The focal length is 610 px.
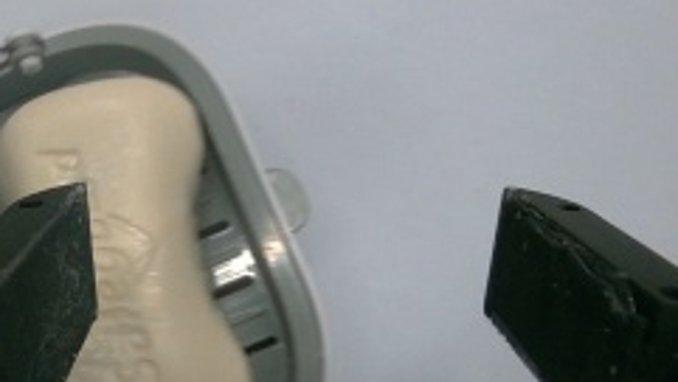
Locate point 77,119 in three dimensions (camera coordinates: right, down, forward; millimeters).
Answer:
(-60, -17, 134)

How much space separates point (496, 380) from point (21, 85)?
164 mm

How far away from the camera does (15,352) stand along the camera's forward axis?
0.070 metres

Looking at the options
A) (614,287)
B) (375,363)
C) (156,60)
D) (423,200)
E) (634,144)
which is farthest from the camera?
(634,144)

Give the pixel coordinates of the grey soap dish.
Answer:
[296,327]

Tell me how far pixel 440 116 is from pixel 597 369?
14.6 cm

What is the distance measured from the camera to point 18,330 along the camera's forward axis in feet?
0.231

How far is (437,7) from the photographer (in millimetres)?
236

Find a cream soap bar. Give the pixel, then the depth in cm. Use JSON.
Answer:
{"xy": [156, 254], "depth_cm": 12.1}

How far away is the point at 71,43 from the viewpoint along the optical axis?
14.9 cm

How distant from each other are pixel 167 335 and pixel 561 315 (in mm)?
74

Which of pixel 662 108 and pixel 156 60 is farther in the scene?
pixel 662 108

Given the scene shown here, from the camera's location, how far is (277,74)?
213 mm

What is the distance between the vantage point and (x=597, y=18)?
249 millimetres

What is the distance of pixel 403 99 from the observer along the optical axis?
22.0 centimetres

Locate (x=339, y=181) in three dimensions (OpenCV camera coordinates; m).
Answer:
(-0.001, -0.003, 0.205)

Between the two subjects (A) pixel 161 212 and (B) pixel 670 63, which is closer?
(A) pixel 161 212

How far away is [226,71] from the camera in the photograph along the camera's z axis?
0.209 metres

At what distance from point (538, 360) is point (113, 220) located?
0.084 m
